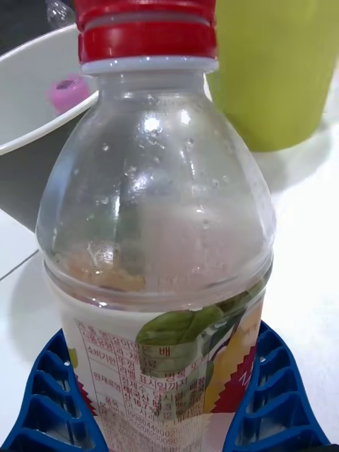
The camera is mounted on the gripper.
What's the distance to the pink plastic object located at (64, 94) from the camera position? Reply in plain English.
I'd estimate 8.3 inches.
